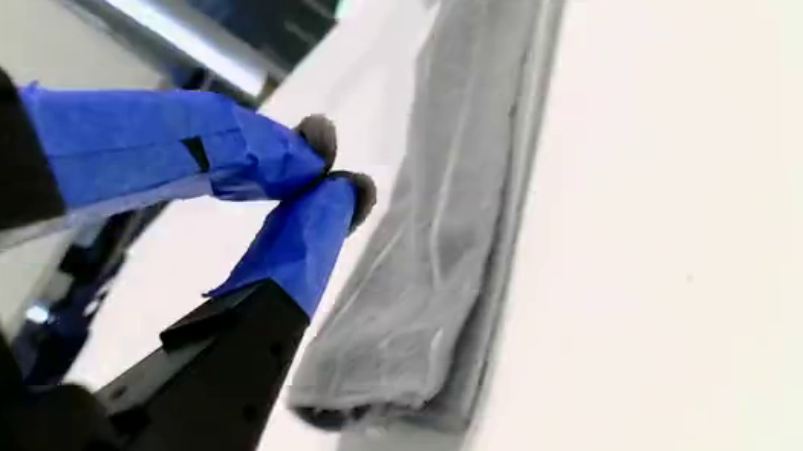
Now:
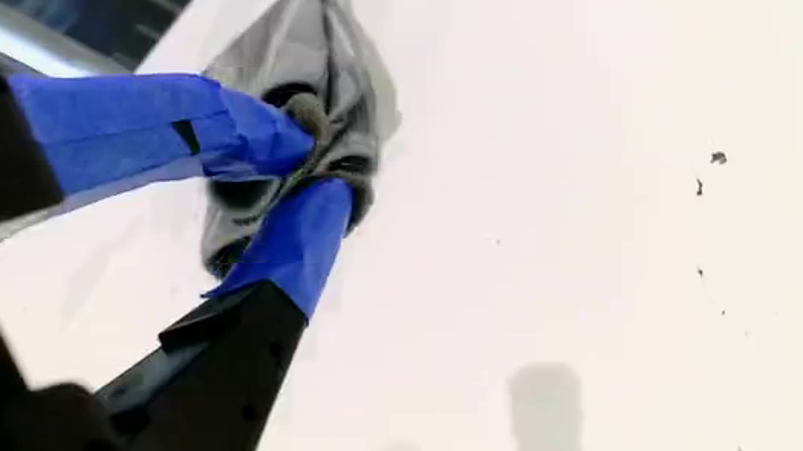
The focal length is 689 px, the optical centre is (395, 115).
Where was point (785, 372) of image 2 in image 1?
out of view
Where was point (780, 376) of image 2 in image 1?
out of view
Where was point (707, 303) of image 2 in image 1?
out of view
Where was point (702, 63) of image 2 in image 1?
out of view
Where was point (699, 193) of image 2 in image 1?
out of view
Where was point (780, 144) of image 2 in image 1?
out of view
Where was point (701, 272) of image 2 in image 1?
out of view
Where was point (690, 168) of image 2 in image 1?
out of view
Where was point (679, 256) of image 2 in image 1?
out of view
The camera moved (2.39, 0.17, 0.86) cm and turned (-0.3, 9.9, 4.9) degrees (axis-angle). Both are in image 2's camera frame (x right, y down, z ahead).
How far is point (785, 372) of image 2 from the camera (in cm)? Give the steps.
Same point in image 1: out of view, so can't triangulate
Depth by eye ≈ 14.0 cm
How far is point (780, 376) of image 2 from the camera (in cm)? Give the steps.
Same point in image 1: out of view, so can't triangulate
Depth by eye ≈ 14.0 cm
